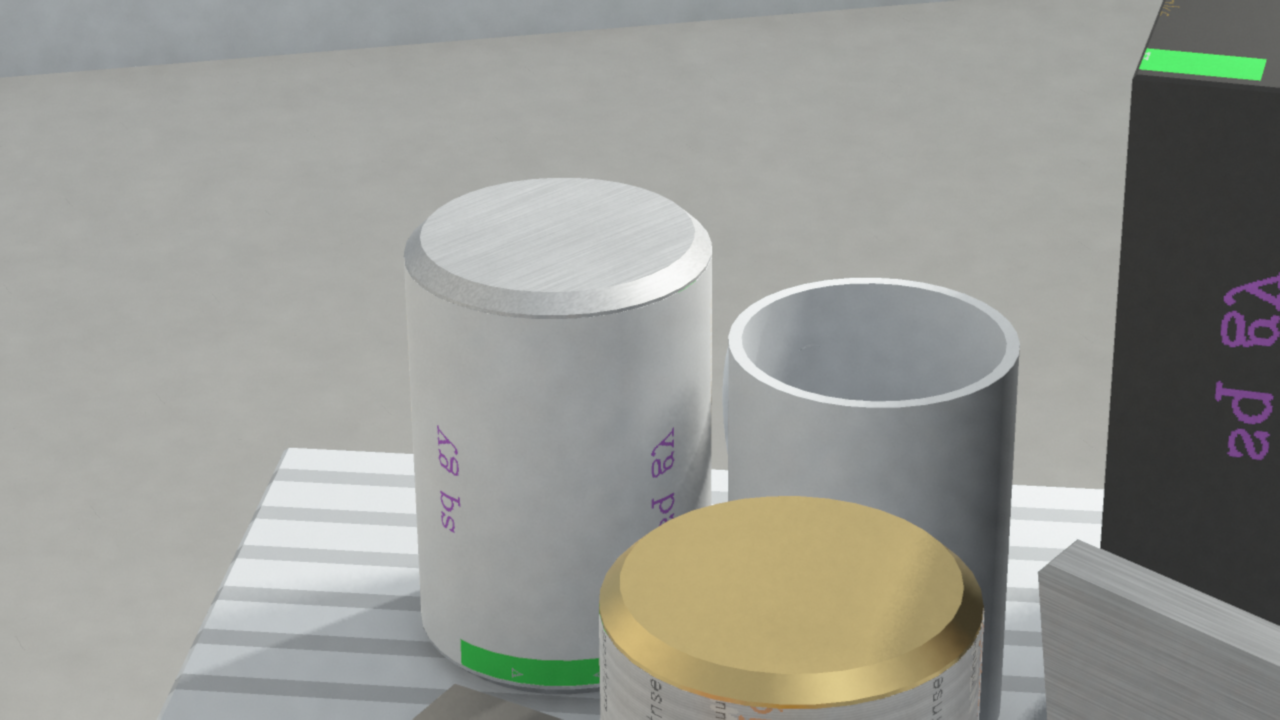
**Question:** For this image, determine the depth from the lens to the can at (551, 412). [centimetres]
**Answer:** 71

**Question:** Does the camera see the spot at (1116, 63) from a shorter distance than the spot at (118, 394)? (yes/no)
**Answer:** no

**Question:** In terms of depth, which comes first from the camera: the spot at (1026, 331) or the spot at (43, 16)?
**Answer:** spot at (1026, 331)

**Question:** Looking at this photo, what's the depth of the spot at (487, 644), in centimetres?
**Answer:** 74

